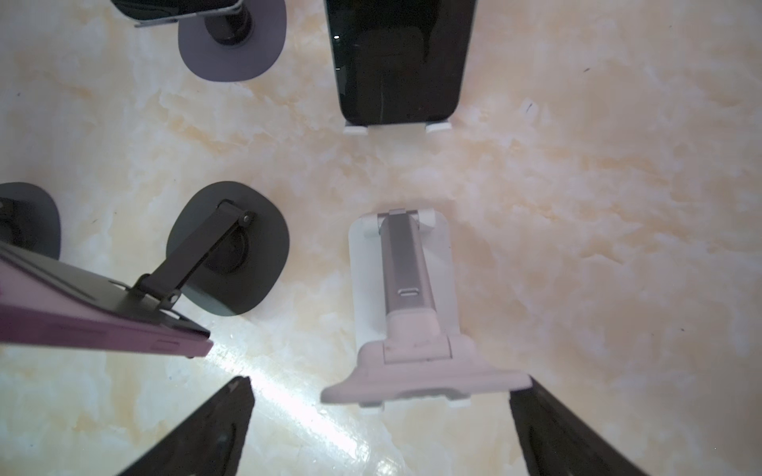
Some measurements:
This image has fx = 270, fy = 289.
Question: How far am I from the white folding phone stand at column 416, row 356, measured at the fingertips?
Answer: 0.7in in a straight line.

